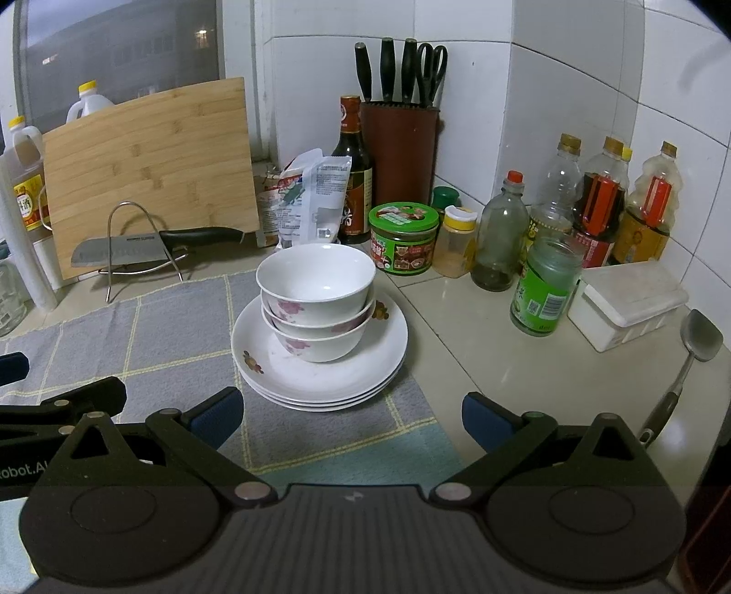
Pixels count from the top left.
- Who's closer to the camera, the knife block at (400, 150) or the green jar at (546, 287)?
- The green jar
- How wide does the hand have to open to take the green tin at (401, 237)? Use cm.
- 9.2 cm
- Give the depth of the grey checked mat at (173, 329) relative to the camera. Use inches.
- 15.8 in
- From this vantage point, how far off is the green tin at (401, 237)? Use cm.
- 45.2 cm
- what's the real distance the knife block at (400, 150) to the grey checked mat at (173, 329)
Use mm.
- 422 mm
